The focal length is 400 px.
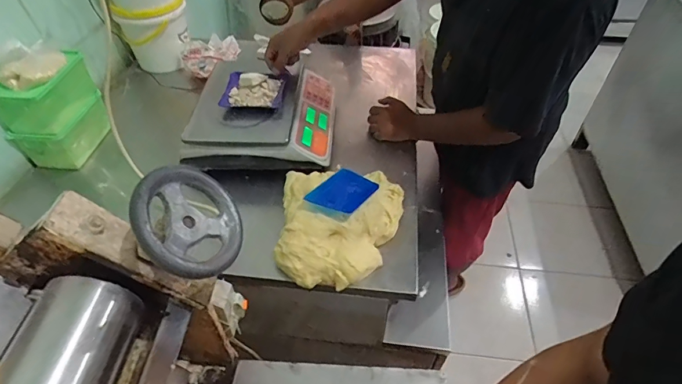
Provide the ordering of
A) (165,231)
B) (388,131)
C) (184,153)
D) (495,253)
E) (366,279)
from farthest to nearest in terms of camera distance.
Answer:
(495,253) → (388,131) → (184,153) → (366,279) → (165,231)

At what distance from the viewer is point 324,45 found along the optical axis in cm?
132.5

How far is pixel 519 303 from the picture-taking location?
1.64m

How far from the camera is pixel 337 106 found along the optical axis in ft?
3.45

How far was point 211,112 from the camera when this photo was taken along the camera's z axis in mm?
885

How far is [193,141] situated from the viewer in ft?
2.85

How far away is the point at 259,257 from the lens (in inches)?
38.24

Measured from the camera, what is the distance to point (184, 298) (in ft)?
1.61

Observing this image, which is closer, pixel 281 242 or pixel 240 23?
pixel 281 242

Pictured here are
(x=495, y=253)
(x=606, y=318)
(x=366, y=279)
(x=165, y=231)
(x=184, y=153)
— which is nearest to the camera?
(x=165, y=231)

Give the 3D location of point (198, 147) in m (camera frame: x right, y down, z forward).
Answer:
(-0.309, -0.097, 0.874)

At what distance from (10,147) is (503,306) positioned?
1.66 metres

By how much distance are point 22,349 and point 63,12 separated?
0.94 m

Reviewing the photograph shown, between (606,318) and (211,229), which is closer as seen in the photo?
(211,229)

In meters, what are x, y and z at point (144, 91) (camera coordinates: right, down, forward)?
(-0.590, -0.301, 1.211)

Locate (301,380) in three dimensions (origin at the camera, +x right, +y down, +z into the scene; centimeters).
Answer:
(-6.8, 32.3, 69.5)

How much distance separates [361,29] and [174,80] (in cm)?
62.0

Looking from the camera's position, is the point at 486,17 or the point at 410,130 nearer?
the point at 486,17

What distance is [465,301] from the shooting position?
63.74 inches

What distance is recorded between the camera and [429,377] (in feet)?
2.28

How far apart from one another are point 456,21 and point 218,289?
2.305ft

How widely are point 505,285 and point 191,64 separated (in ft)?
4.74

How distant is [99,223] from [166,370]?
0.18 metres
